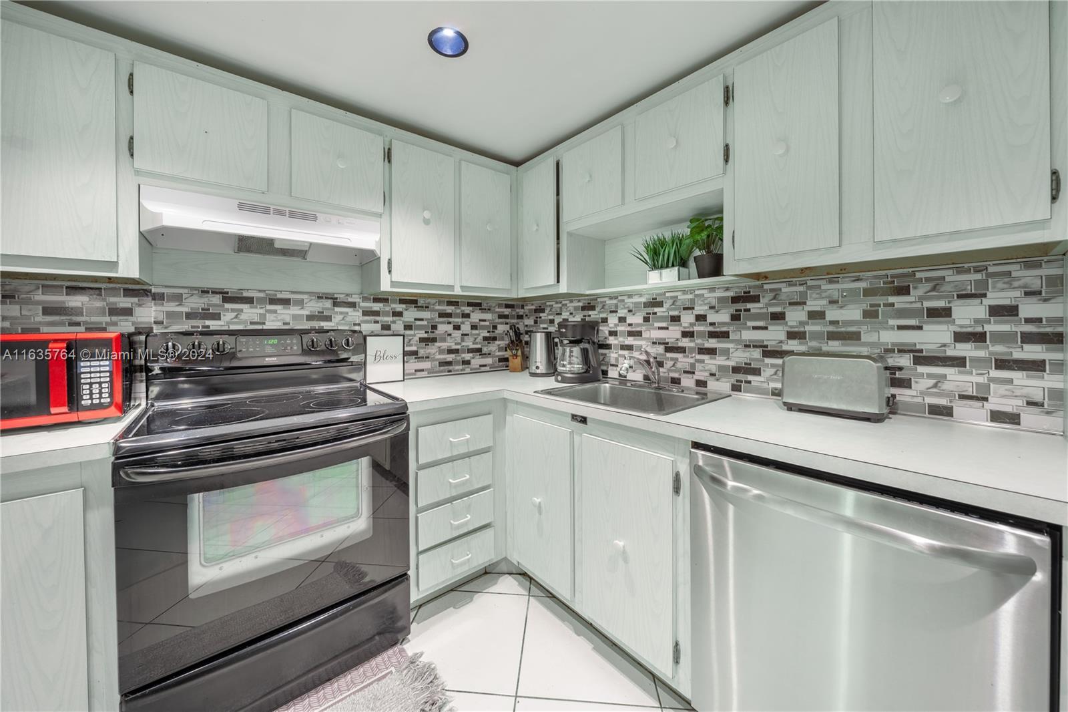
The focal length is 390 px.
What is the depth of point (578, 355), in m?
2.154
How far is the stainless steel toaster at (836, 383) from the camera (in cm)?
129.3
